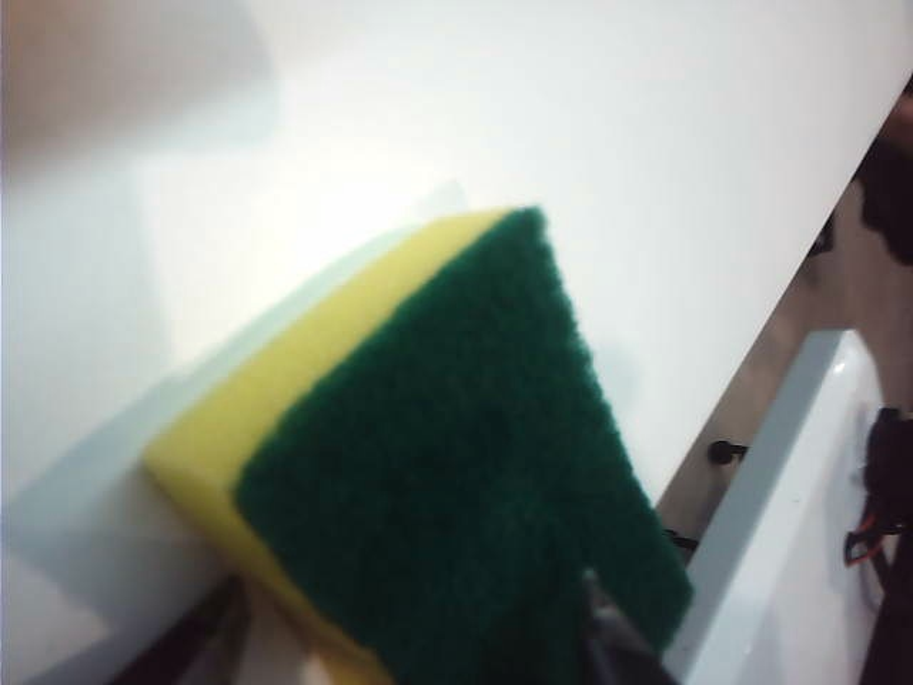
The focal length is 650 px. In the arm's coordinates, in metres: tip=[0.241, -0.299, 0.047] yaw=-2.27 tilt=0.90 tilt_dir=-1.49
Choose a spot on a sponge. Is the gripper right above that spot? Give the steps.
Sponge: at (414, 467)
Going straight down, the gripper lands at: (405, 603)
Error right in the picture: about -0.005 m
Error up in the picture: about 0.020 m
Picture right, in the arm's axes = (cos(yaw), sin(yaw)) = (cos(-2.27), sin(-2.27)) = (-0.644, -0.765)
Picture up, in the arm's axes = (-sin(yaw), cos(yaw)) = (0.765, -0.644)
Move = error right * picture right + error up * picture up = -0.005 * (-0.644, -0.765) + 0.020 * (0.765, -0.644) = (0.019, -0.009) m
Goal = tip + move = (0.241, -0.299) + (0.019, -0.009) = (0.260, -0.308) m
Length of the move = sqrt(0.019^2 + (-0.009)^2) = 0.021 m
Lined up (within 0.02 m)? 0.021 >= 0.02, so no
